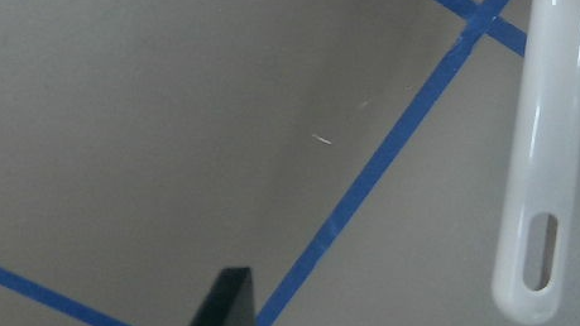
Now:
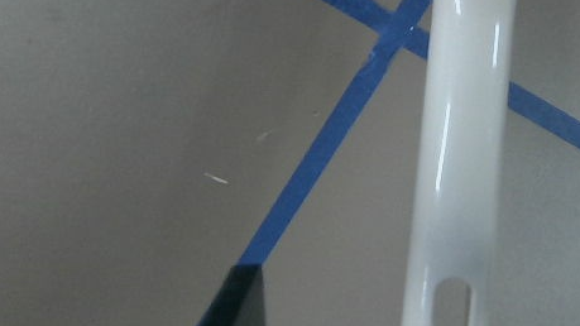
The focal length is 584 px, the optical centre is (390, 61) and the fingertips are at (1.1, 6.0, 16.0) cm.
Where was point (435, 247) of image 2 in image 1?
[531, 188]
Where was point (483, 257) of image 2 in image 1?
[568, 197]
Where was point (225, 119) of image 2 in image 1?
[333, 89]
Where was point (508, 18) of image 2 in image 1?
out of view
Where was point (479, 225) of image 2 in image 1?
[565, 174]
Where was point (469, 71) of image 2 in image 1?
[562, 54]
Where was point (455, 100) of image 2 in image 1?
[549, 77]
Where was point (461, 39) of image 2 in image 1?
[557, 29]
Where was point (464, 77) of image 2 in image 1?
[558, 58]
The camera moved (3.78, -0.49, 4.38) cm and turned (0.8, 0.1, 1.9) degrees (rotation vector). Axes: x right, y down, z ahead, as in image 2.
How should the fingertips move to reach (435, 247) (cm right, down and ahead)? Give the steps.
Match in image 1: (531, 188)
Lens distortion: small
Without the rotation = (531, 188) rotated by (-0.8, -0.1, -1.9) degrees = (535, 192)
Disparity in x = 535 − 435 = 100 px
Pixels from centre = 535 − 390 = 145 px
Depth = (focal length × move right − pixels from centre × move ahead) / disparity = (584 × 3.78 − 145 × 4.38) / 100 = (2207.52 − 635.1) / 100 = 1572.42 / 100 = 15.7 cm
Right of the camera = (x − centre x) × depth / focal length = (435 − 390) × 15.7 / 584 = 1.2 cm
Down from the camera = (y − centre y) × depth / focal length = (247 − 61) × 15.7 / 584 = 5.0 cm
From the fingertips = (right, down, depth) − fingertips = (1.2, 5.0, 15.7) − (1.1, 6.0, 16.0) = (0.1, -1.0, -0.3) cm
Would closing now pinch that exact spot? yes
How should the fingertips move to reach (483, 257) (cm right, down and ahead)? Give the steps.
Match in image 1: (568, 197)
Lens distortion: small
Without the rotation = (568, 197) rotated by (-0.8, -0.1, -1.9) degrees = (572, 200)
Disparity in x = 572 − 483 = 89 px
Pixels from centre = 572 − 390 = 182 px
Depth = (focal length × move right − pixels from centre × move ahead) / disparity = (584 × 3.78 − 182 × 4.38) / 89 = (2207.52 − 797.16) / 89 = 1410.36 / 89 = 15.8 cm
Right of the camera = (x − centre x) × depth / focal length = (483 − 390) × 15.8 / 584 = 2.5 cm
Down from the camera = (y − centre y) × depth / focal length = (257 − 61) × 15.8 / 584 = 5.3 cm
From the fingertips = (right, down, depth) − fingertips = (2.5, 5.3, 15.8) − (1.1, 6.0, 16.0) = (1.4, -0.7, -0.2) cm
Would closing now pinch that exact spot? yes
